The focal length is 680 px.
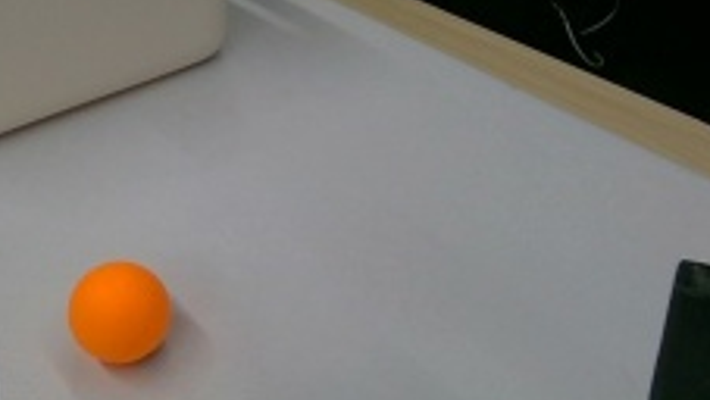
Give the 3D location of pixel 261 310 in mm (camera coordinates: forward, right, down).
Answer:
(292, -41, 48)

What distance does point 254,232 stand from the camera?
13.05 inches

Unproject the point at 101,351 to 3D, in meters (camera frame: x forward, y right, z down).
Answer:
(0.245, -0.096, 0.058)

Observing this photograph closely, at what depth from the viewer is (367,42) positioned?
0.49 metres

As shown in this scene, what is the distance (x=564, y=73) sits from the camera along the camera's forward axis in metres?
0.52

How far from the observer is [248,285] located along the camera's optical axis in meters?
0.30

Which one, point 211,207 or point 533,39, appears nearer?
point 211,207

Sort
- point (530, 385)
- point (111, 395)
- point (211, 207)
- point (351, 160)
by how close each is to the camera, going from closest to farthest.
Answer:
point (111, 395), point (530, 385), point (211, 207), point (351, 160)

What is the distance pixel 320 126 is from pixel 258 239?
10.6 cm

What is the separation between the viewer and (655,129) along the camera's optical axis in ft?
1.50

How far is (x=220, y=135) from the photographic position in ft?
1.29

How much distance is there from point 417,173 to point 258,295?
124 mm

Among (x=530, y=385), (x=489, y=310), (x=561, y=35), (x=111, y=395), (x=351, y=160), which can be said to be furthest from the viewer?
(x=561, y=35)

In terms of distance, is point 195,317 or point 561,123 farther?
point 561,123

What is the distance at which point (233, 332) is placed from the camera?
28.2 cm

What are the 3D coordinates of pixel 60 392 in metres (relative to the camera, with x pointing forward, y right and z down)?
(0.250, -0.115, 0.075)

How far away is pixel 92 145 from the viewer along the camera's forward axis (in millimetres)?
378

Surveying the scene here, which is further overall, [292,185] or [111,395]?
[292,185]

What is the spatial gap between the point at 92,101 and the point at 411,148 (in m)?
0.20

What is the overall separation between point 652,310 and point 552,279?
42 millimetres

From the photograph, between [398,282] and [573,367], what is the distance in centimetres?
7.9

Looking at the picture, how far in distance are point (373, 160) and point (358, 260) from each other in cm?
8.1

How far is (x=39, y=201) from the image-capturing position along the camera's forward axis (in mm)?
336
